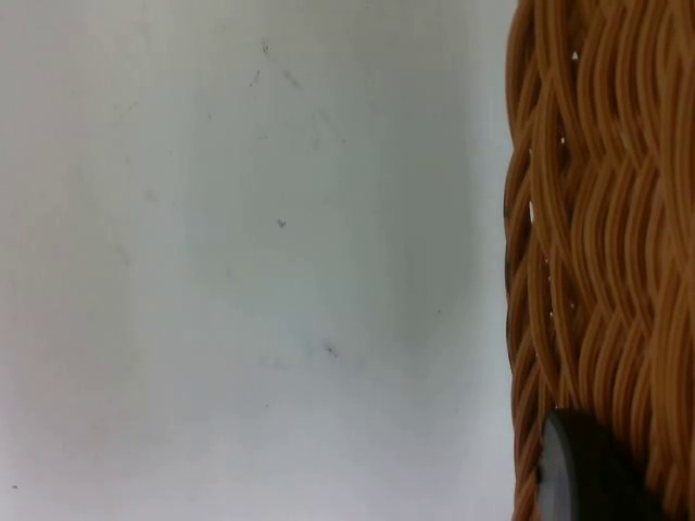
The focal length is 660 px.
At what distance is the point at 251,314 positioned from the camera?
0.275 meters

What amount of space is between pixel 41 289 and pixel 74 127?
58 millimetres

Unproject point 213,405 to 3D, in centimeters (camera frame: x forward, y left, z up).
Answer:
(26.7, 5.5, -5.3)

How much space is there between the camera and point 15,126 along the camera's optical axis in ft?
0.749

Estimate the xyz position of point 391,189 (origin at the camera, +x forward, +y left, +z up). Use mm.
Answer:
(309, -18, 39)

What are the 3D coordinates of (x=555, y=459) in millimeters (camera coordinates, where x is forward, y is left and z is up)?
(118, -36, -33)

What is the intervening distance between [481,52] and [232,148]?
14.5 cm

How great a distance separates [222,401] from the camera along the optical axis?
269 mm

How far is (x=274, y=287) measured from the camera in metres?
0.280

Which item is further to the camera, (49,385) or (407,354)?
(407,354)

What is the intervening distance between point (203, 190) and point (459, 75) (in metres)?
0.145

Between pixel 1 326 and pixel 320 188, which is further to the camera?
pixel 320 188

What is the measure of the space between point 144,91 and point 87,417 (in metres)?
0.122

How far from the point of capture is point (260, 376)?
0.912 ft

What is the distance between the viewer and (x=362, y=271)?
0.992 ft

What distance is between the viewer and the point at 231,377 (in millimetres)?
271

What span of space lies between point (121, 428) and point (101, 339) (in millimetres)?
34

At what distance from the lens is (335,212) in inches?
11.56

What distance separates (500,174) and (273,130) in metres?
0.129

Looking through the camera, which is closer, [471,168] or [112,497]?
[112,497]

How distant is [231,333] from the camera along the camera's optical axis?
27.1 cm
